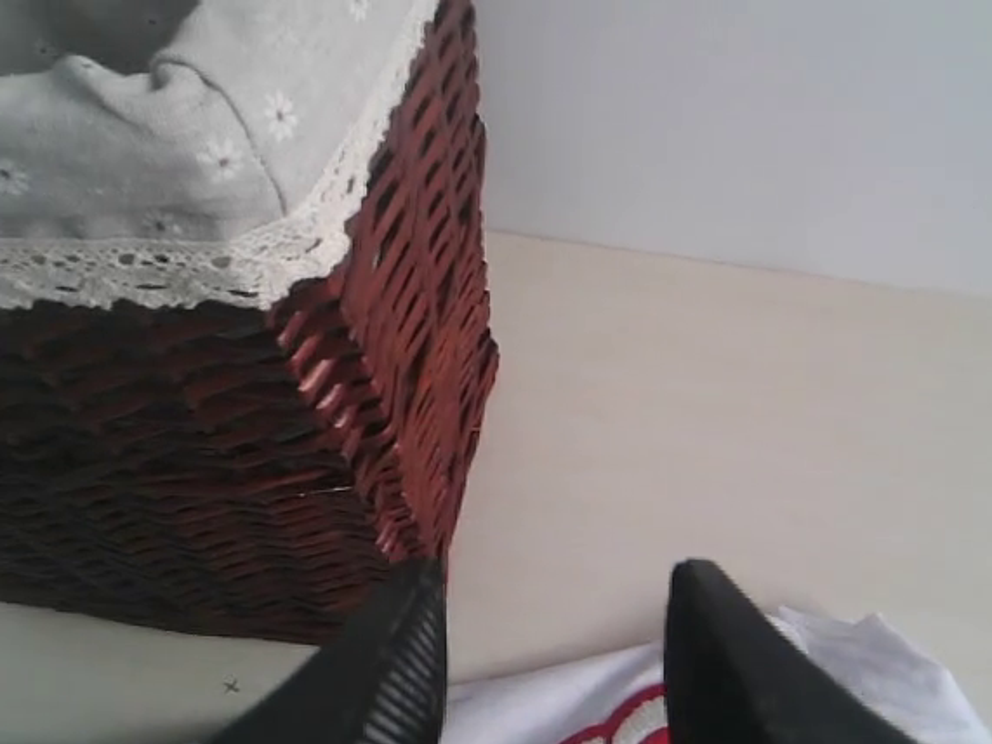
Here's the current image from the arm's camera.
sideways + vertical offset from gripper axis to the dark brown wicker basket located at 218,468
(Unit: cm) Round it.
Aligning the claw with the dark brown wicker basket located at 218,468 in the tool frame takes 12 cm left and 6 cm down.
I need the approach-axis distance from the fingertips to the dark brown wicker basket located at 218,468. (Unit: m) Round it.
For the fingertips to be even with the dark brown wicker basket located at 218,468, the arm must advance 0.17 m.
